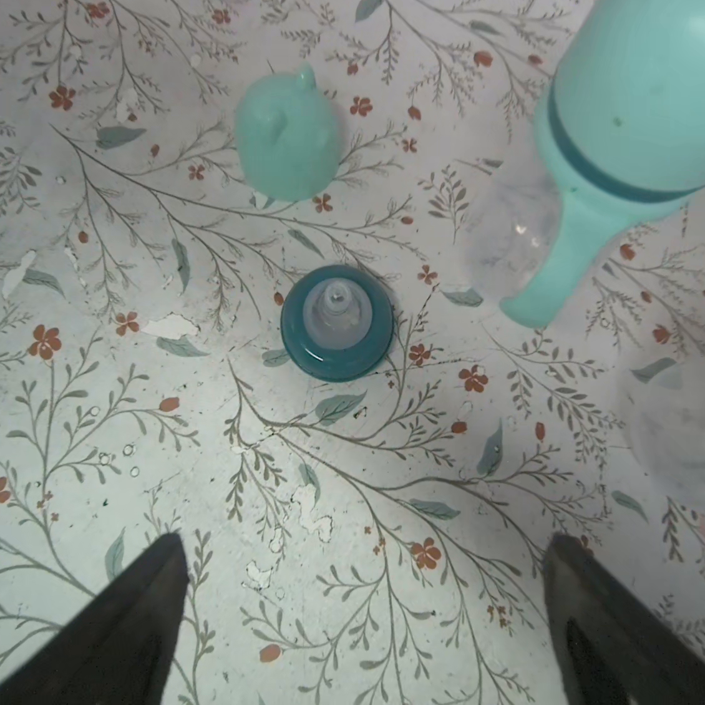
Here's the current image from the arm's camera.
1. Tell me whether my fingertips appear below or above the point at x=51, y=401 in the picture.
Below.
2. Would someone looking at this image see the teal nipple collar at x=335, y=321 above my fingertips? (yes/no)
Yes.
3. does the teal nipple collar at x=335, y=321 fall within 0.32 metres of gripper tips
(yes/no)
Yes.
